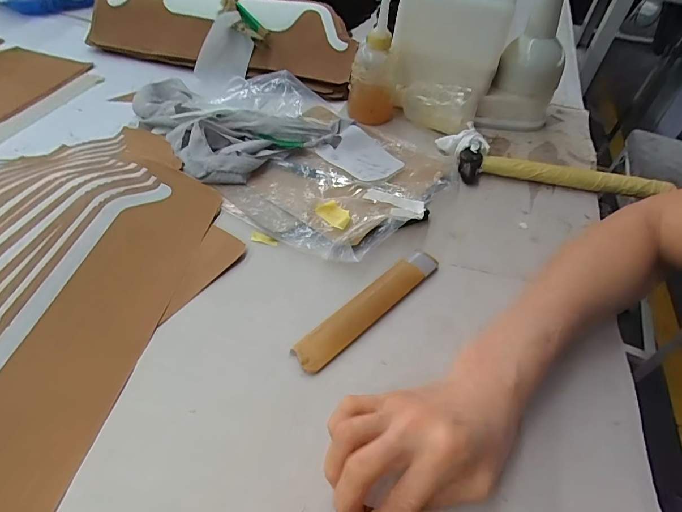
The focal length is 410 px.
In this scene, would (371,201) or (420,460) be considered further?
(371,201)

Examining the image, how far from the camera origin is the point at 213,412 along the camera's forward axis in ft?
0.980

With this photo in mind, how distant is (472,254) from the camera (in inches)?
16.96

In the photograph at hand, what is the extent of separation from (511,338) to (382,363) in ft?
0.335

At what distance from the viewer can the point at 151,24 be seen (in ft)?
2.187

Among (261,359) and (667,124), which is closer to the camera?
(261,359)

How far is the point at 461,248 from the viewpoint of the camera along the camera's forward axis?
43.6 centimetres

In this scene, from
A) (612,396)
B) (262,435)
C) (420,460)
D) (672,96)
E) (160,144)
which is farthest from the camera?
(672,96)

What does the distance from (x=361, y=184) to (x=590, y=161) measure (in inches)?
13.01

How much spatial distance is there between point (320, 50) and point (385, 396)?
56.1cm

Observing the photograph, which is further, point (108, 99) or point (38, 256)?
point (108, 99)

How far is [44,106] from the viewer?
0.571 meters

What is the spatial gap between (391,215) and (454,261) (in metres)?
0.080

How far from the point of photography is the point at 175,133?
51.6 cm

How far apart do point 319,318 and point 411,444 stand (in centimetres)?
14.6

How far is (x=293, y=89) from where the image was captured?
590mm

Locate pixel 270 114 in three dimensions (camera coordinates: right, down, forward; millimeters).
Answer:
(-97, -195, 558)

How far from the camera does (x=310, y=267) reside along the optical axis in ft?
1.291

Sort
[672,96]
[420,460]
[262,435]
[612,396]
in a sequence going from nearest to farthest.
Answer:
[420,460], [262,435], [612,396], [672,96]

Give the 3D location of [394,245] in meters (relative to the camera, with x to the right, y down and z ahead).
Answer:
(0.055, -0.011, 0.415)

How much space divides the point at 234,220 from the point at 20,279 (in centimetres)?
19.0

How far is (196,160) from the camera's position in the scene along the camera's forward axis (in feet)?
1.560

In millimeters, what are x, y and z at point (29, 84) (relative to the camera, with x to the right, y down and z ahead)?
(-510, -280, 666)
